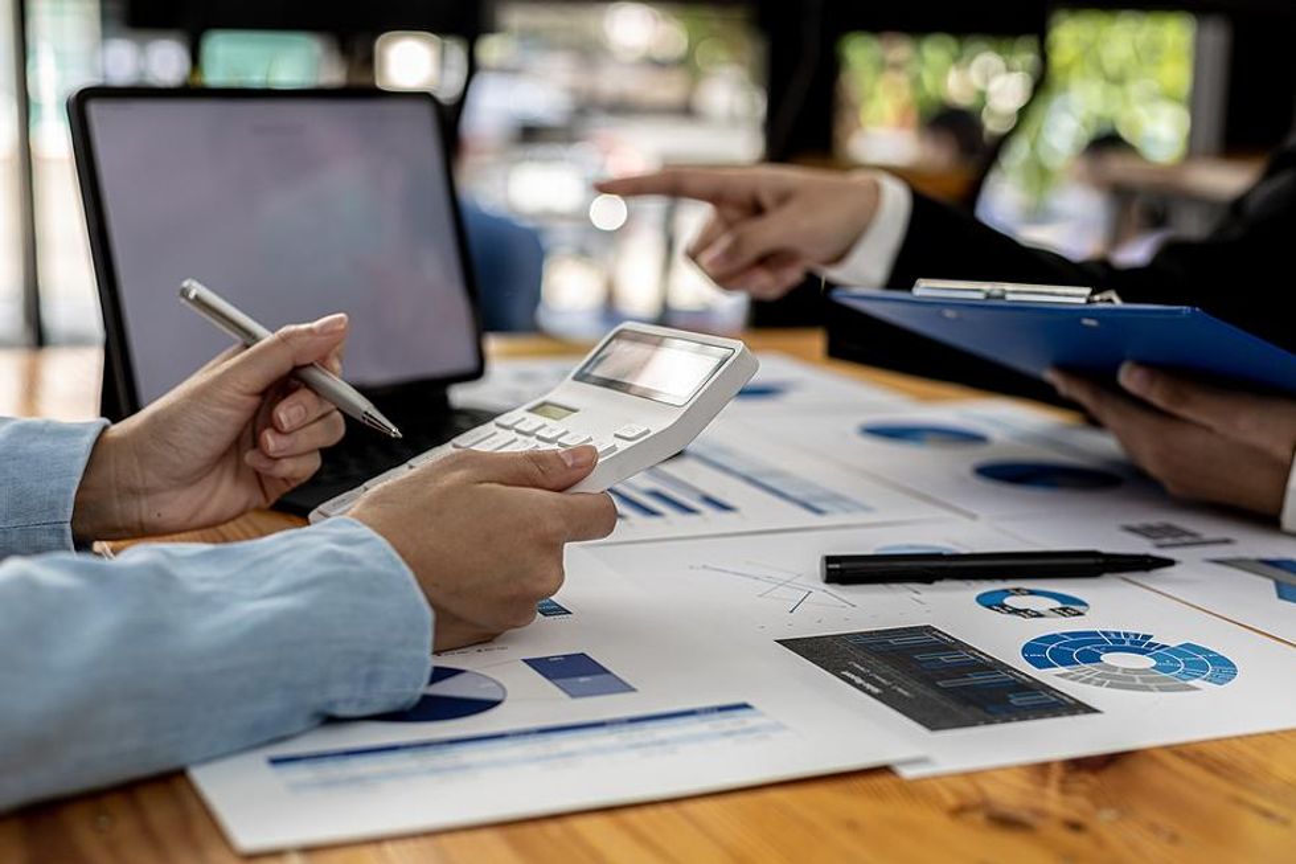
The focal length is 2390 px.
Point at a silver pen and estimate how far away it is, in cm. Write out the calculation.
Pixel: (304, 375)
Edges: (180, 285), (400, 435)
Apparent span = sqrt((400 - 180)**2 + (435 - 285)**2) = 266 px
Actual span ~ 11.1 cm
Distance from the camera = focal length * actual span / apparent span = 2390 * 11.1 / 266 = 99.7 cm
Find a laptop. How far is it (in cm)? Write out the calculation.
Pixel: (284, 246)
Edges: (74, 127), (479, 361)
Apparent span = sqrt((479 - 74)**2 + (361 - 127)**2) = 468 px
Actual span ~ 23.3 cm
Distance from the camera = focal length * actual span / apparent span = 2390 * 23.3 / 468 = 119.0 cm
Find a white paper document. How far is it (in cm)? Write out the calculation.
Pixel: (545, 731)
Edges: (201, 789), (910, 746)
Apparent span = sqrt((910 - 201)**2 + (789 - 746)**2) = 710 px
Actual span ~ 24.1 cm
Distance from the camera = focal length * actual span / apparent span = 2390 * 24.1 / 710 = 81.1 cm
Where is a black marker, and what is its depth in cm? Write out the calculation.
Pixel: (983, 565)
Edges: (824, 570), (1176, 562)
Apparent span = sqrt((1176 - 824)**2 + (570 - 562)**2) = 352 px
Actual span ~ 14.6 cm
Distance from the camera = focal length * actual span / apparent span = 2390 * 14.6 / 352 = 99.1 cm
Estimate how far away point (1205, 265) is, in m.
1.291
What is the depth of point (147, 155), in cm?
113.3
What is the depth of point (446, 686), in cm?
84.9
